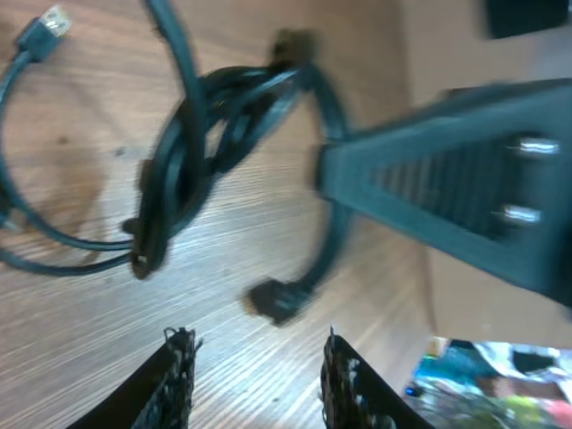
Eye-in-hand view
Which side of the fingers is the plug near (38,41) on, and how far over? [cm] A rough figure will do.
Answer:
Left by 13 cm
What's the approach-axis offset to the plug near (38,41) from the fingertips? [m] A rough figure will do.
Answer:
Approx. 0.17 m
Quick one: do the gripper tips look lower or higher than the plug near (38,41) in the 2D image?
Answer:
Lower
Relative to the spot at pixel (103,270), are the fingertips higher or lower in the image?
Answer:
Lower
